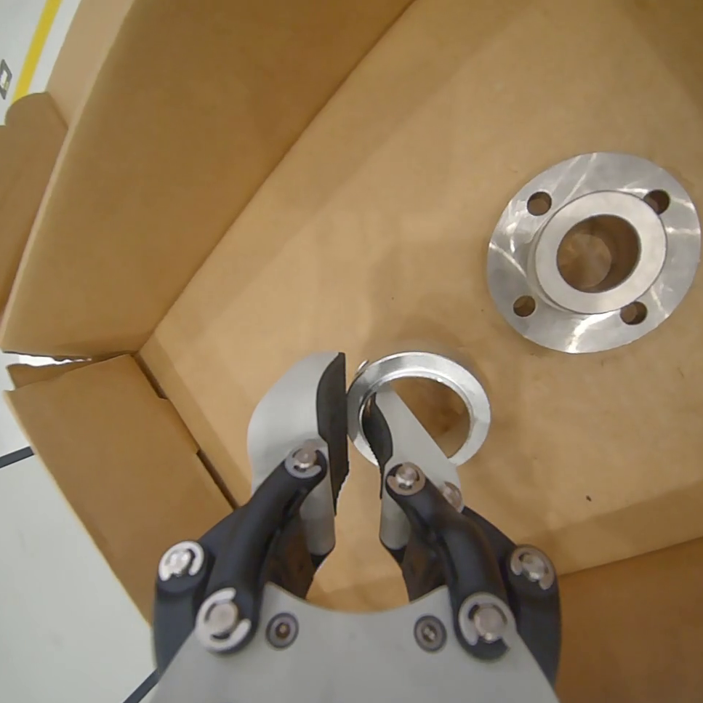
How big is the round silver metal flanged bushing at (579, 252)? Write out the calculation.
Real size ≈ 5.6 cm
Edge pixels: (488, 252), (699, 252)
Size in pixels = 699 - 488 = 211 px
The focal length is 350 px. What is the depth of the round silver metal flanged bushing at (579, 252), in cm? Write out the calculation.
Distance = focal length * real size / size in pixels = 350 * 5.6 / 211 = 9.3 cm
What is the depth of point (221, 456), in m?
0.203
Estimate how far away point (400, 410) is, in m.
0.113
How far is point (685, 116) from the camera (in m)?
0.083
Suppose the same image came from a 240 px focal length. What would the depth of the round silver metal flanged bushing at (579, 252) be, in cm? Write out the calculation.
Distance = focal length * real size / size in pixels = 240 * 5.6 / 211 = 6.4 cm
